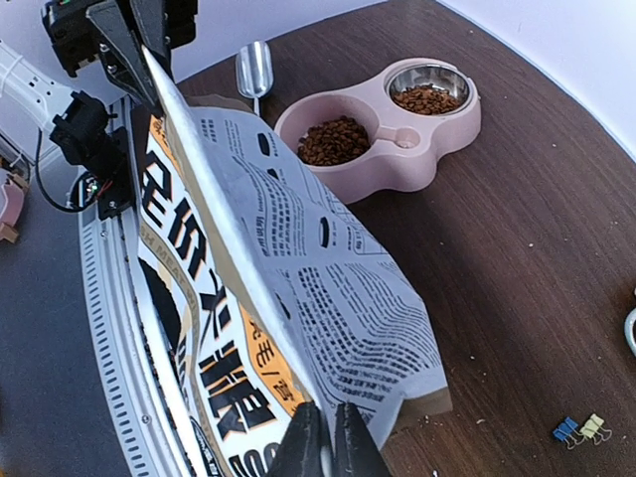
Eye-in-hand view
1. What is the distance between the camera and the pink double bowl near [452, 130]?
That's 38.4 centimeters.
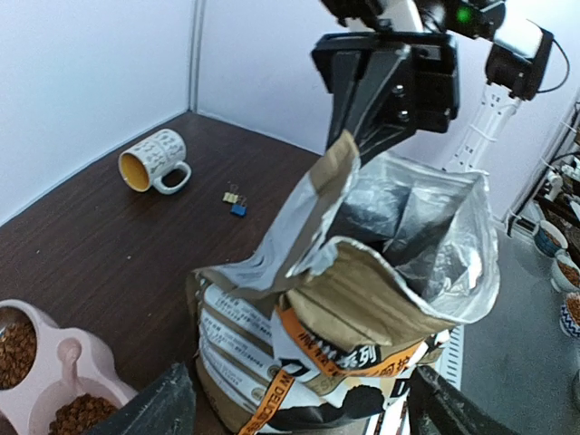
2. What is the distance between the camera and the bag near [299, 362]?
That's 16.2 centimeters.
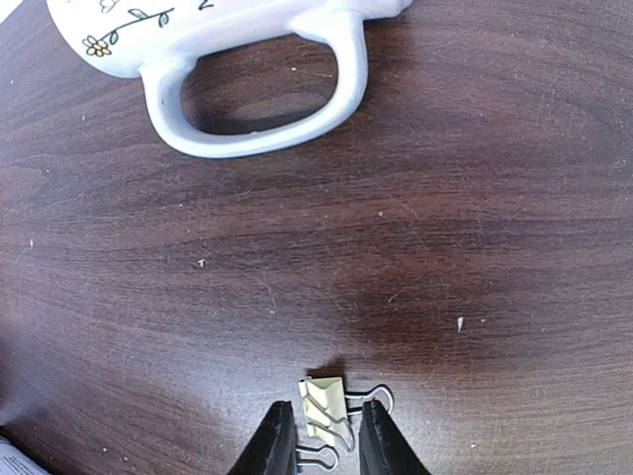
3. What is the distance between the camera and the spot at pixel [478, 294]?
That's 11.0 centimeters.
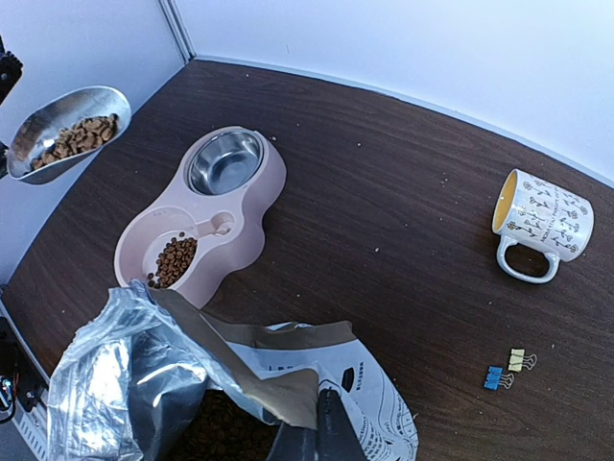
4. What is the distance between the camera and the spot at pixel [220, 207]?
That's 39.9 centimeters.
